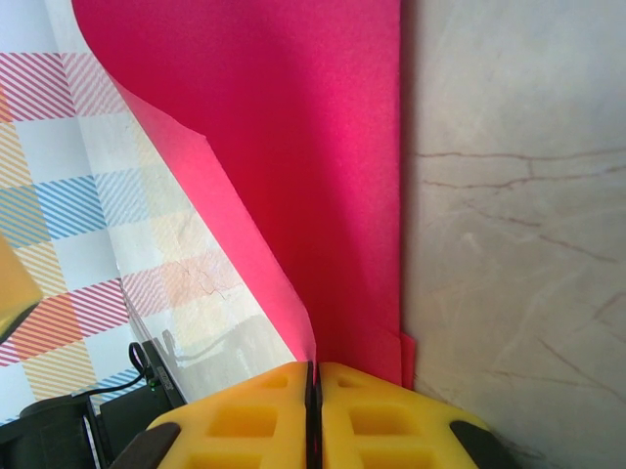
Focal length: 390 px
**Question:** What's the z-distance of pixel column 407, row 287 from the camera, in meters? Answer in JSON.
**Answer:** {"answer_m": 0.070}

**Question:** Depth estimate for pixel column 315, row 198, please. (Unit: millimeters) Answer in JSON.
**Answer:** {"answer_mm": 76}

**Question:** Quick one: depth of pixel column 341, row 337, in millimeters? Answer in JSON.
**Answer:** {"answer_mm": 83}

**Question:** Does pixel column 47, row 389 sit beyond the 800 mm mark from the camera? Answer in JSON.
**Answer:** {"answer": false}

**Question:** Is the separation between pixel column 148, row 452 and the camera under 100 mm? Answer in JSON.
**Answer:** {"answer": true}

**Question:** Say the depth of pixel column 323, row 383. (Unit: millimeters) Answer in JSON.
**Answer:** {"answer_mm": 76}

